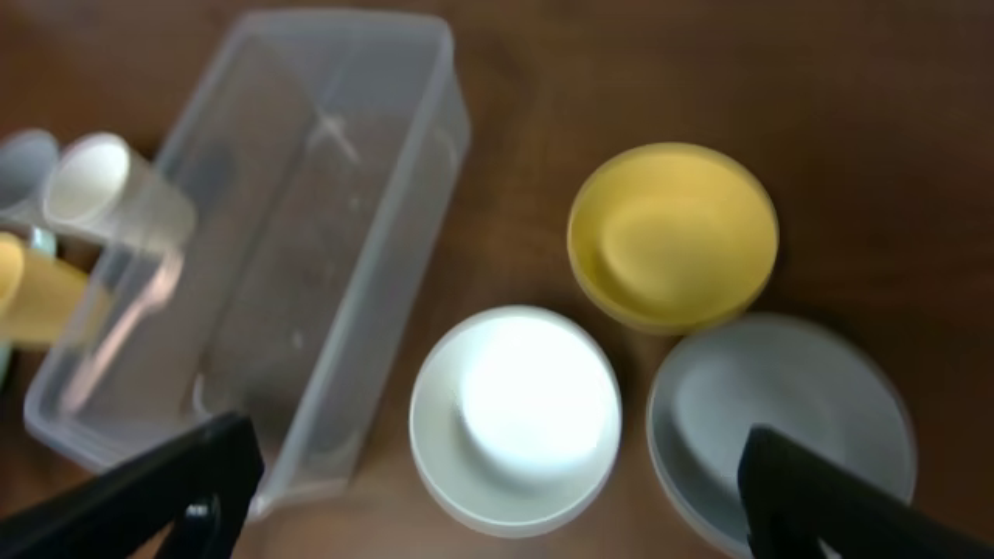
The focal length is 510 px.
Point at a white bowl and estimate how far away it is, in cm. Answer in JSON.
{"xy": [516, 402], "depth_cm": 32.8}
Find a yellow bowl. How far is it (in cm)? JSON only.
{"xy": [671, 235], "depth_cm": 34.3}
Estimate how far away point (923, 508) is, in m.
0.263
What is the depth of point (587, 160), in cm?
37.7
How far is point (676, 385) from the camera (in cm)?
30.8
